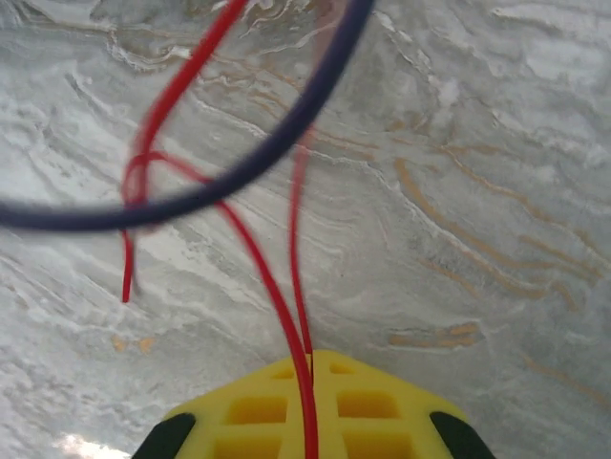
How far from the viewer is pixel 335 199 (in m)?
0.106

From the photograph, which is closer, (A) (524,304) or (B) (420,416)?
(B) (420,416)

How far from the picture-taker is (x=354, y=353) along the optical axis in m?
0.096

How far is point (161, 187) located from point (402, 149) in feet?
0.235

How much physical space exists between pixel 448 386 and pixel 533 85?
0.297ft

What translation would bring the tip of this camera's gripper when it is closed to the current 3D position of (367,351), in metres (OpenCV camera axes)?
(0.015, -0.004, 0.003)

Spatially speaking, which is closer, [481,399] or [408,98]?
[481,399]

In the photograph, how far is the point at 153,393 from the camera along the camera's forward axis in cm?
9.7

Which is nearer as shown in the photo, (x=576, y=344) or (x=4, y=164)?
(x=576, y=344)

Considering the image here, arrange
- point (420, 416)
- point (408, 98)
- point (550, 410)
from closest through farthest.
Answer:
point (420, 416) → point (550, 410) → point (408, 98)

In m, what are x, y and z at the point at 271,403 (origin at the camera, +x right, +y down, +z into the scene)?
(-0.007, 0.033, 0.072)

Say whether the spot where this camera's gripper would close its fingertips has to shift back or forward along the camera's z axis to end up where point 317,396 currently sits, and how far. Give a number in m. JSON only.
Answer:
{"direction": "back", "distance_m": 0.024}

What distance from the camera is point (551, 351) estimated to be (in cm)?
9.4

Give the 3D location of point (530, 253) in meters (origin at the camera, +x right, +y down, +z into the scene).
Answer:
(0.060, 0.006, 0.100)

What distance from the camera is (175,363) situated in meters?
0.098

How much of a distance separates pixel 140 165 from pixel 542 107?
4.77 inches

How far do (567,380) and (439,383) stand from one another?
3.2cm

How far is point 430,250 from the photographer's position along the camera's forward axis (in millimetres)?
101

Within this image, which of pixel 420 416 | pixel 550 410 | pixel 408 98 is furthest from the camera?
pixel 408 98

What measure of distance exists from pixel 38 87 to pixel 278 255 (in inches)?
3.85

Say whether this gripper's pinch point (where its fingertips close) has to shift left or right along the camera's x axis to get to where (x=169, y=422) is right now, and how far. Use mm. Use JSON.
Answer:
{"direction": "left", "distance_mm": 24}

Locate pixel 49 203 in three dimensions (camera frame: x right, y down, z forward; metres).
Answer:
(-0.078, -0.008, 0.111)

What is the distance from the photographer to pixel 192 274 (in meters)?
0.104

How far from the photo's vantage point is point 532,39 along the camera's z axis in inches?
4.50

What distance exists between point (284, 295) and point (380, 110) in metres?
0.062

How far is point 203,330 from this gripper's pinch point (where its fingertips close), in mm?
31

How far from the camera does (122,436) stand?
9.5 centimetres
